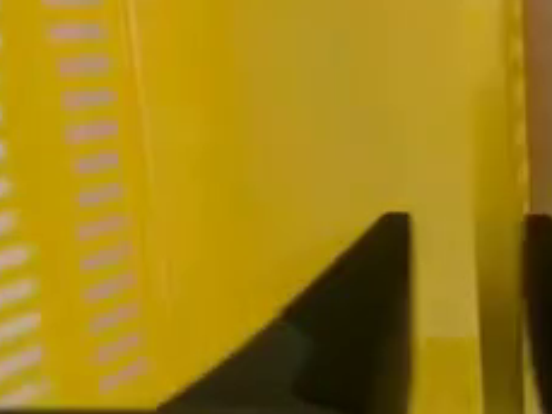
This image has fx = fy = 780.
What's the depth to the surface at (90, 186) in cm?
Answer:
The camera is separated from the surface at (90, 186) by 16.5cm.
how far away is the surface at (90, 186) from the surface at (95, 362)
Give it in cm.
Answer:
A string stretched from the surface at (95, 362) to the surface at (90, 186) would measure 3.6cm.
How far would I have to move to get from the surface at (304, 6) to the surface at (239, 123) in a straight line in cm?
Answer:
The distance separating the surface at (304, 6) and the surface at (239, 123) is roughly 2.9cm.
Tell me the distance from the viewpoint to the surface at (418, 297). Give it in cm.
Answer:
The estimated depth of the surface at (418, 297) from the camera is 15.3cm.
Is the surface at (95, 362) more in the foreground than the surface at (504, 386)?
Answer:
no
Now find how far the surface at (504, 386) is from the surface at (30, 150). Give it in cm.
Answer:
The 3D distance between the surface at (30, 150) and the surface at (504, 386) comes to 10.2cm.
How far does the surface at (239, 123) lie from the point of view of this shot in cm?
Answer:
The camera sees the surface at (239, 123) at a depth of 16.3cm.
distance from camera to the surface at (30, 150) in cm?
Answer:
The distance between the lens and the surface at (30, 150) is 15.4cm.
